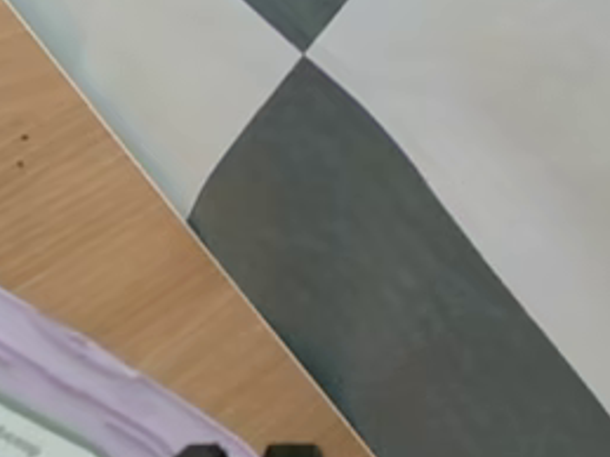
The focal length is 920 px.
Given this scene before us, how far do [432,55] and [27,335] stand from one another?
0.127 m

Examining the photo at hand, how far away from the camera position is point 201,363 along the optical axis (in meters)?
0.318

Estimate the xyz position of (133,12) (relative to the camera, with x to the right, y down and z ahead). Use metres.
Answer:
(-0.060, -0.075, 0.323)

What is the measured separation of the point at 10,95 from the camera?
0.352 meters

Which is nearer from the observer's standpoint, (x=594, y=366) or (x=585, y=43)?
(x=585, y=43)

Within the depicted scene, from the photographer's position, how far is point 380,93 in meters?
0.266

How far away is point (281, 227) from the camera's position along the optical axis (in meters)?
0.314

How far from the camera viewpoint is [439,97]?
0.251 m

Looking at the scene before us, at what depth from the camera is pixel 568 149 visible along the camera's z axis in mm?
226

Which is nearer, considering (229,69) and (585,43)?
(585,43)

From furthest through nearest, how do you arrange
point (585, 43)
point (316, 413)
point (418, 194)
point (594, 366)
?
1. point (316, 413)
2. point (418, 194)
3. point (594, 366)
4. point (585, 43)

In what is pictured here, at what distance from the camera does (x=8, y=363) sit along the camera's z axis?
0.713 feet

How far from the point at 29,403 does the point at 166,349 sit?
102 millimetres

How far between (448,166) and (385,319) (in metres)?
0.064

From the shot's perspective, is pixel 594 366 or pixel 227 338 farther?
pixel 227 338

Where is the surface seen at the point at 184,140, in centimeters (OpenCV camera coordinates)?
(-4.2, -3.2, 32.9)

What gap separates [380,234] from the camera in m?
0.288

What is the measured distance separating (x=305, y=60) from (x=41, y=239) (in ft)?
0.382

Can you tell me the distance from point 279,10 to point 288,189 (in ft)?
0.195

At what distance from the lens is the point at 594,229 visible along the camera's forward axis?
9.03 inches

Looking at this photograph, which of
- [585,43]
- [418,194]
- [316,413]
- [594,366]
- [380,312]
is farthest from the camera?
[316,413]

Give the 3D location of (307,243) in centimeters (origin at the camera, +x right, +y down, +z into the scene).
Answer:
(0.1, 0.5, 31.0)
